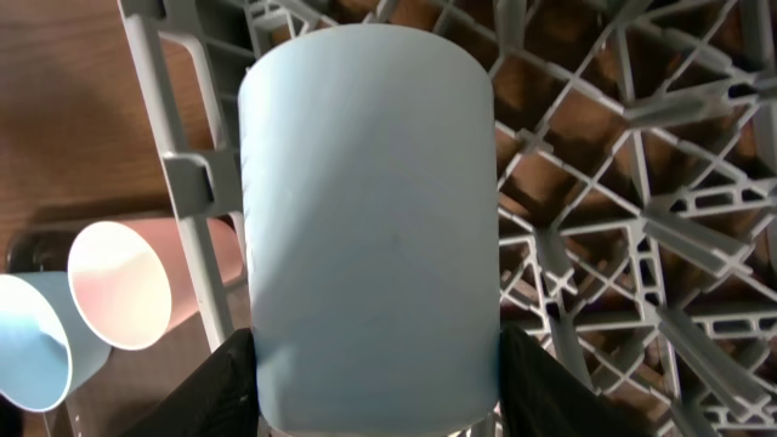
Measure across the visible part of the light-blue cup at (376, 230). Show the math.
Physical size ≈ 5.6 cm
Endpoints: (245, 235), (497, 226)
Size in the image = √((497 - 245)² + (235 - 226)²) = 252 px
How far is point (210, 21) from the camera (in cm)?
22.3
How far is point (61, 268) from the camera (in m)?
0.359
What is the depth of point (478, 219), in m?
0.085
